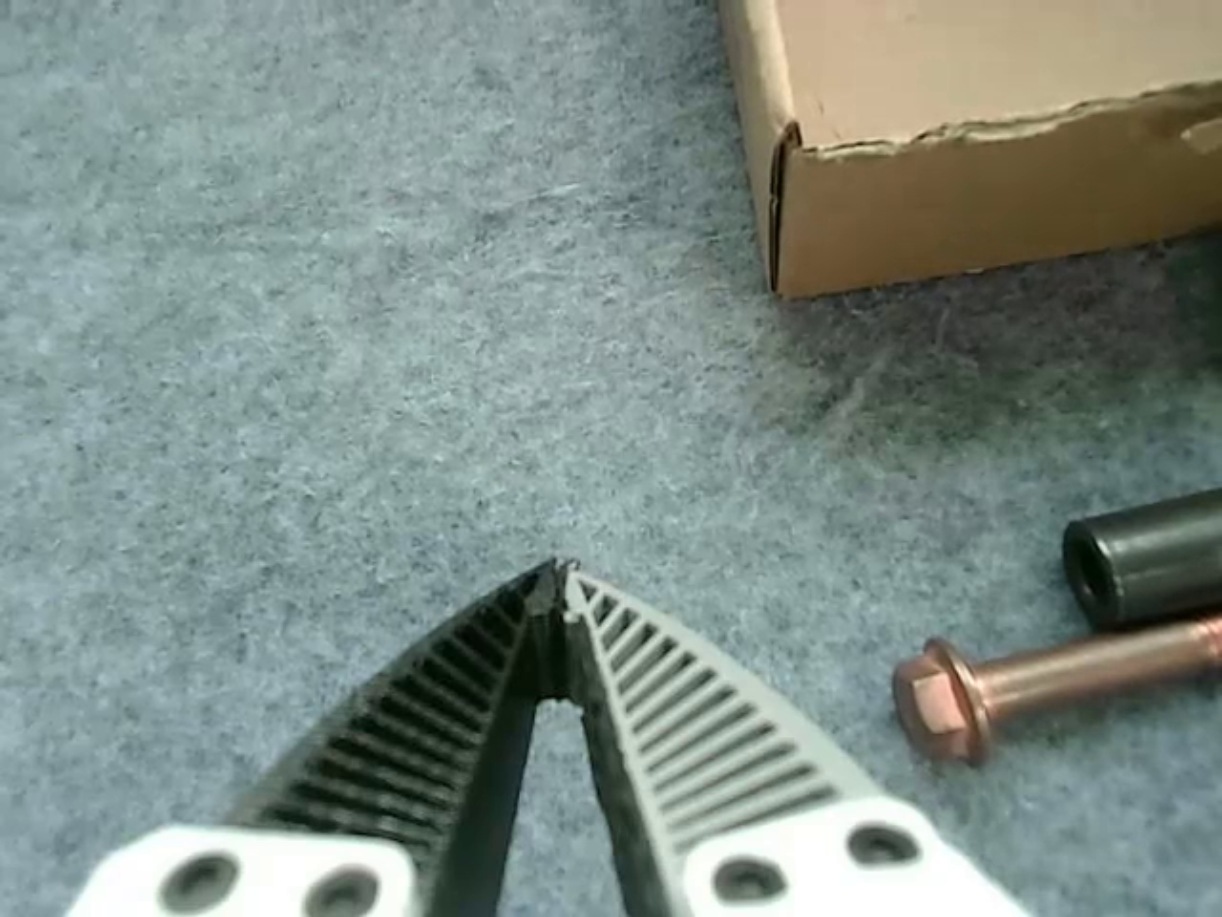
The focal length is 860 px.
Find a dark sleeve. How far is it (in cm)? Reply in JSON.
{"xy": [1148, 554], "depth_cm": 13.5}
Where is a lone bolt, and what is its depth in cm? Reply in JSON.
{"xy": [1039, 684], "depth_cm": 13.6}
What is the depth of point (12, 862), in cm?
16.9
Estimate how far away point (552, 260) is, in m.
0.190
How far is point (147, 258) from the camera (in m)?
0.212
